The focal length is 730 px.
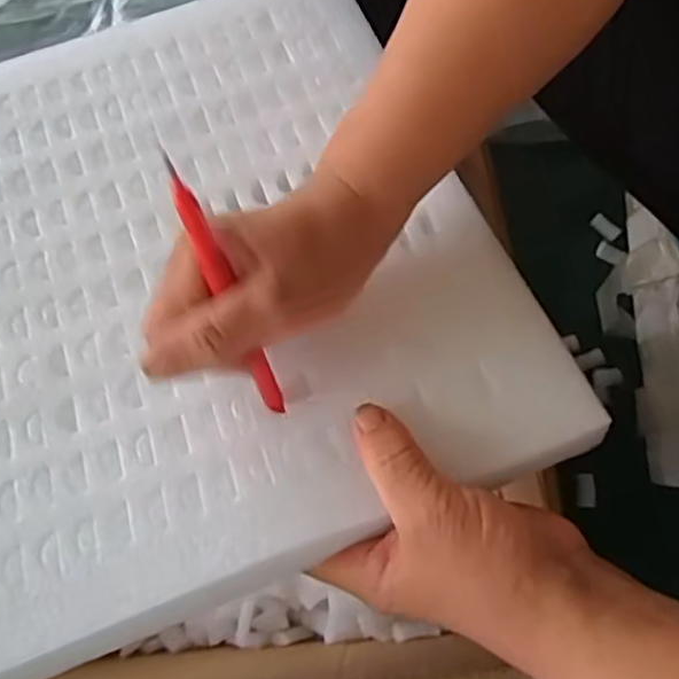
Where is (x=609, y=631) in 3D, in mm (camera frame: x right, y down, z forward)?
(95, 101, 263)

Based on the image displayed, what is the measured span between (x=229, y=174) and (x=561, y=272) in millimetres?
461

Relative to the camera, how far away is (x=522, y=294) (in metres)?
0.34

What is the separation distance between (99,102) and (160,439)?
0.720ft

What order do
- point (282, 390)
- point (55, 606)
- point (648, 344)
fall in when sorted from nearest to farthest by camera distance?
point (55, 606), point (282, 390), point (648, 344)

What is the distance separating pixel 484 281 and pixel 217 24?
242 mm

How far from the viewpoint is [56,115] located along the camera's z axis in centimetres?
42.8

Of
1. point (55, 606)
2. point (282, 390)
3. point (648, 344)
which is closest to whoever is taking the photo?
point (55, 606)

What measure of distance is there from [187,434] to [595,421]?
17.8 centimetres

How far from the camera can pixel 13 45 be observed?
0.86m

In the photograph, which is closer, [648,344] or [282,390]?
[282,390]

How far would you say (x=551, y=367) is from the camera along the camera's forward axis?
0.32 meters

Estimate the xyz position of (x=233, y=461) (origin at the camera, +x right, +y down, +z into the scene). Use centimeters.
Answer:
(-4.5, 5.2, 32.2)

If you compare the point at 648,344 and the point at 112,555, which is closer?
the point at 112,555

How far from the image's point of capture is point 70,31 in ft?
2.85

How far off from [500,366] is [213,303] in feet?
0.43

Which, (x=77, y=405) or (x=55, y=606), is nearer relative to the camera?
(x=55, y=606)

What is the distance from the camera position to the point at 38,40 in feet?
2.83

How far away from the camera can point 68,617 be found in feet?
0.97

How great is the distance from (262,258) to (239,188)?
0.12 metres

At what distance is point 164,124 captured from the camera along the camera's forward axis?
0.42 meters

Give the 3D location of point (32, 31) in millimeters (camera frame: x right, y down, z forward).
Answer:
(-373, -378, 871)

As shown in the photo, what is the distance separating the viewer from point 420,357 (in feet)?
1.12
